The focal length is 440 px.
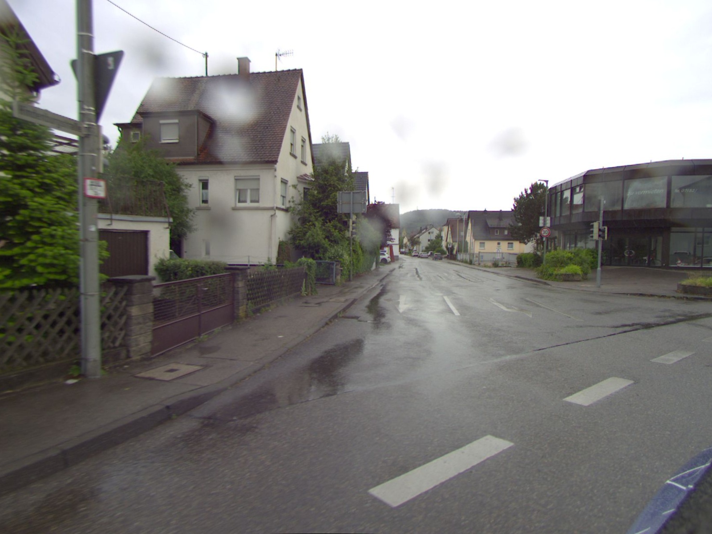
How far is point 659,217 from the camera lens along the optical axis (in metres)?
31.5

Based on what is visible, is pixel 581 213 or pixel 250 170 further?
pixel 581 213

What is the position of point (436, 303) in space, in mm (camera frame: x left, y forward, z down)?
(-2395, 13554, 1046)

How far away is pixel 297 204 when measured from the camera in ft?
79.3

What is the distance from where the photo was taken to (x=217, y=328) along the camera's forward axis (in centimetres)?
788

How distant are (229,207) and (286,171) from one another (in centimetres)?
339

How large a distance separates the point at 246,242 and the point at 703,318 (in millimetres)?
16683

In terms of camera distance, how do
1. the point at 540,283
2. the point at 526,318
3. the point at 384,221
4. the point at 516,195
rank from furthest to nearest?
the point at 516,195 > the point at 384,221 > the point at 540,283 > the point at 526,318

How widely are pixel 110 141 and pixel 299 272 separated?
9154 millimetres

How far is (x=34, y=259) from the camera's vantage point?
189 inches

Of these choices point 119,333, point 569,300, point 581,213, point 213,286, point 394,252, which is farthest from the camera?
point 394,252

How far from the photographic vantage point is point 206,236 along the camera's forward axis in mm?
20892

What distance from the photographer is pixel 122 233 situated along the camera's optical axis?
31.7 ft

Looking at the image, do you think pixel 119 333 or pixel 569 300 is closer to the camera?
pixel 119 333

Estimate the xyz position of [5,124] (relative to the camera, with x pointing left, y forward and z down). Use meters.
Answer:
(4.25, 5.05, -1.66)

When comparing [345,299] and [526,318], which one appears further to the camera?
[345,299]

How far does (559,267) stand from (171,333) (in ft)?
81.0

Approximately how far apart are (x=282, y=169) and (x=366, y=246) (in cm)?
958

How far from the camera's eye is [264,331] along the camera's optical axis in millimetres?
7998

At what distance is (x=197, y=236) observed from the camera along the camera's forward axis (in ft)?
68.7

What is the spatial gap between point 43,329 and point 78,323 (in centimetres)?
41

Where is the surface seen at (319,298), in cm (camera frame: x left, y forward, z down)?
(111, 1308, 91)

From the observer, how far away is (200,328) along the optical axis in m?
7.25
